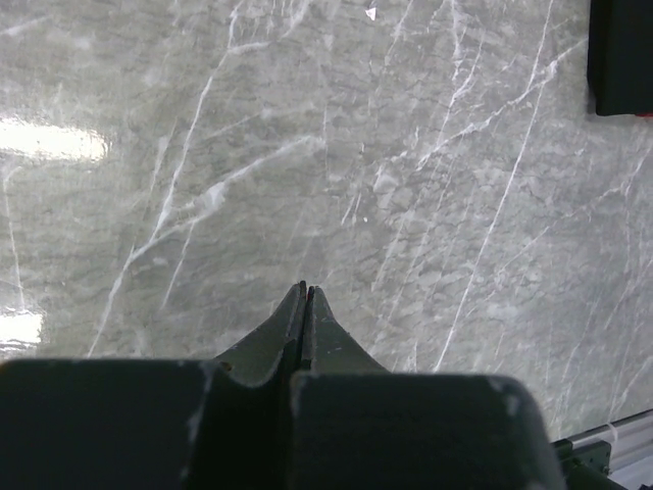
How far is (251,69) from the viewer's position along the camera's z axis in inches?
10.52

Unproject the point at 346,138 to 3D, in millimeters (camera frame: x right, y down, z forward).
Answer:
(16, -84, 307)

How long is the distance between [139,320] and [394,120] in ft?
0.79

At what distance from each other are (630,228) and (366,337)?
0.43 meters

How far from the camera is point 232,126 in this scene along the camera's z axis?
10.43 inches

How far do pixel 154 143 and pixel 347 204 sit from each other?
0.472ft

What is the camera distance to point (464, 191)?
0.37m

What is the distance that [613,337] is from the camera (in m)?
0.54

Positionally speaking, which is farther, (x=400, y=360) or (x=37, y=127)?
(x=400, y=360)

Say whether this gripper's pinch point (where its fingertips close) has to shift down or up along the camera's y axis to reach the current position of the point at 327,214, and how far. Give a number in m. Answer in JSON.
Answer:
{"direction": "up", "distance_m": 0.043}

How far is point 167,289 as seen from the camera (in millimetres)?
256

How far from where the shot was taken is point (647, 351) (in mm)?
590

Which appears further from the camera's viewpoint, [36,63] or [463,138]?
[463,138]

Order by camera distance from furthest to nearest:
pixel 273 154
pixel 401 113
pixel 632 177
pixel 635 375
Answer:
pixel 635 375 → pixel 632 177 → pixel 401 113 → pixel 273 154

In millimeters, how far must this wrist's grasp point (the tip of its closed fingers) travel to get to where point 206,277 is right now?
139

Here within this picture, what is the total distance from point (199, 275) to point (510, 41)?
0.36 metres

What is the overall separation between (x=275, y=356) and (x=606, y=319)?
1.931 feet

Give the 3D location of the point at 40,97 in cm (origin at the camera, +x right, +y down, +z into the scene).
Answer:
(-15.4, -8.1, 21.4)

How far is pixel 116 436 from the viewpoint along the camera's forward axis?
0.03 meters

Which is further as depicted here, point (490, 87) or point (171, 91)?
point (490, 87)

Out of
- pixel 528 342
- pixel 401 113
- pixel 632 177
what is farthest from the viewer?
pixel 632 177

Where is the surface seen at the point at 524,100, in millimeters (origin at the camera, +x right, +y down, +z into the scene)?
(203, -149, 402)

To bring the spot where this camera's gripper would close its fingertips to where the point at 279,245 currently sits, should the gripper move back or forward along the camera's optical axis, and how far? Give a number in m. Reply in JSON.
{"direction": "forward", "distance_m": 0.141}

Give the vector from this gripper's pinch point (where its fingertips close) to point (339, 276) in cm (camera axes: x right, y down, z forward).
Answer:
(1.7, 0.5, 16.8)

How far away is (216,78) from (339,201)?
12.2 cm

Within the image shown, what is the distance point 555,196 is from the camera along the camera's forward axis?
443 millimetres

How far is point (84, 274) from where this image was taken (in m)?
0.23
